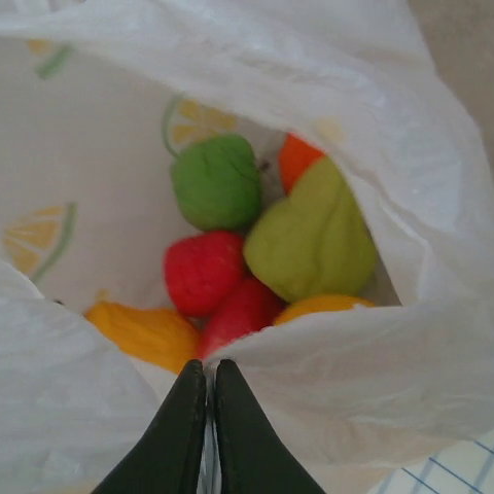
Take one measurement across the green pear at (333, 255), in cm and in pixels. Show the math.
True size ≈ 6.9 cm
Opposite edges: (277, 202), (365, 286)
Apparent size = √((365 - 277)² + (286 - 202)²) = 122 px
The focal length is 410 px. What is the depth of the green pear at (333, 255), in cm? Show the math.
Depth = focal length × true size / apparent size = 410 × 6.9 / 122 = 23.2 cm
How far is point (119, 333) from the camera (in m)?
0.255
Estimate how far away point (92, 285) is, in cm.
32.8
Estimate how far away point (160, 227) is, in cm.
34.1
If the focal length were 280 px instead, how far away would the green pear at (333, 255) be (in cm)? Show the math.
Depth = focal length × true size / apparent size = 280 × 6.9 / 122 = 15.8 cm
